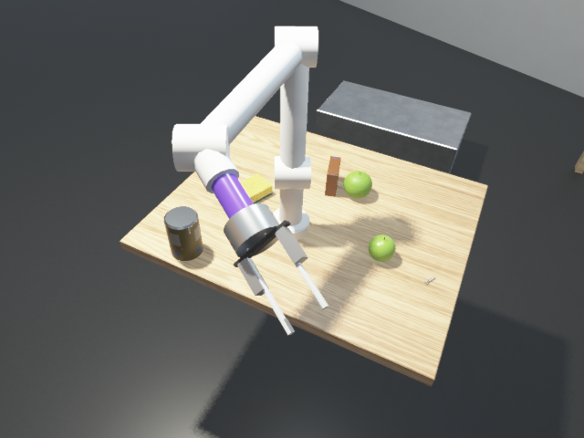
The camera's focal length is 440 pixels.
Estimate, in the real 3D scene, the distance from the spot at pixel (359, 184) to the can near (183, 233). In millimetres, please. About 466mm.
Is the can near (183, 233) farther from the camera than the box near (332, 176), or is it the other way around? The box.
What is the depth value of the spot at pixel (308, 206)? In millimetres, please. About 1165mm.
What's the range from the camera to the spot at pixel (281, 192)? In millimetres, please. About 1006mm.
what is distance between the box near (332, 176) and the spot at pixel (281, 192)
In millimetres, please. About 199mm.
